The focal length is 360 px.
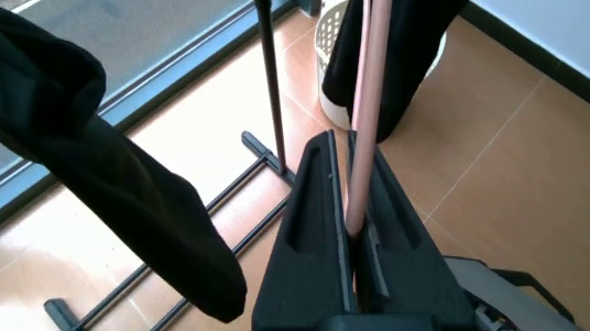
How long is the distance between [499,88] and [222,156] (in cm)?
108.4

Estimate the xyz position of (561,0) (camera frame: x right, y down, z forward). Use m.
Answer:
(0.925, -0.573, 1.170)

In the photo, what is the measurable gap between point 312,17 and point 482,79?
29.18 inches

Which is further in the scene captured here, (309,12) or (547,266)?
(309,12)

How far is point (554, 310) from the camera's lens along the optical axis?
35.74 inches

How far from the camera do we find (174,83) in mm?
1309

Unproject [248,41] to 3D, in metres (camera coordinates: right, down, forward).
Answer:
(-0.186, -0.502, 1.446)

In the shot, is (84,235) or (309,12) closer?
(84,235)

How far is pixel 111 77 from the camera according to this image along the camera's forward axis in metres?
1.220

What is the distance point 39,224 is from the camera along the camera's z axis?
118.0cm

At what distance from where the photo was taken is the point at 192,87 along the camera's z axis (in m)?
1.357

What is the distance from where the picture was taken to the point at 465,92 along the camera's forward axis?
1.342 metres

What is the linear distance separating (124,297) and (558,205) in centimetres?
142.8

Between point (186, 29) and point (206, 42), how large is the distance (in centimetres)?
9.3

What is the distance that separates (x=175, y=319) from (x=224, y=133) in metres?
0.612

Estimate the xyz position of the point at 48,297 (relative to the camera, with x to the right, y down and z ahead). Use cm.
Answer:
(-73.2, 39.4, 110.6)

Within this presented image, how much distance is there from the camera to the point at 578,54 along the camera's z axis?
1.242m

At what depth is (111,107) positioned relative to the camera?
1.264 m

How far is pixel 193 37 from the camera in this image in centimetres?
135.3

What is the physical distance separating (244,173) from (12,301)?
77.4 centimetres

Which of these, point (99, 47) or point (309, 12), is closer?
point (99, 47)
